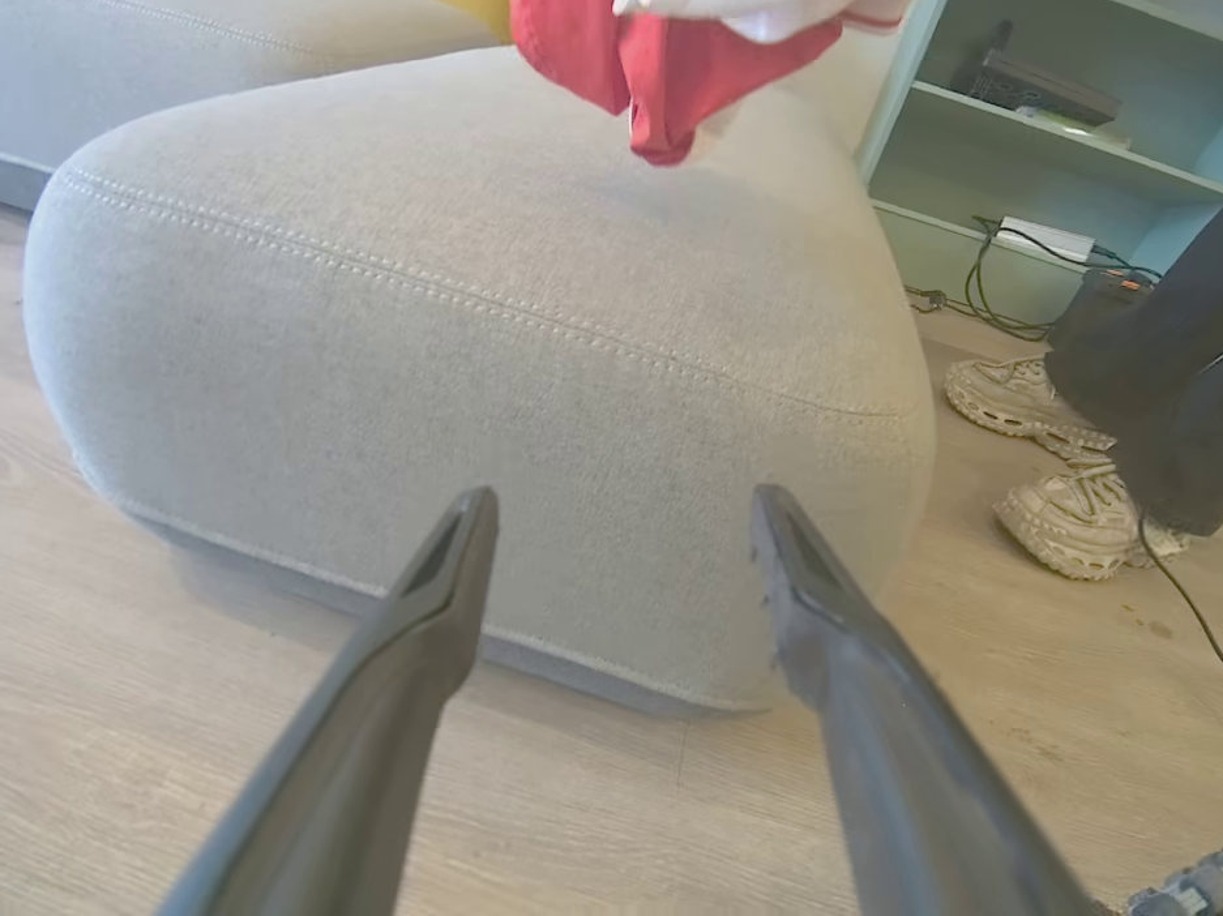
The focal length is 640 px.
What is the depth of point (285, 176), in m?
0.343
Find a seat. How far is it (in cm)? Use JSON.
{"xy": [437, 368], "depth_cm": 33.0}
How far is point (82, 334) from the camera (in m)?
0.348
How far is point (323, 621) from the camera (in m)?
0.520
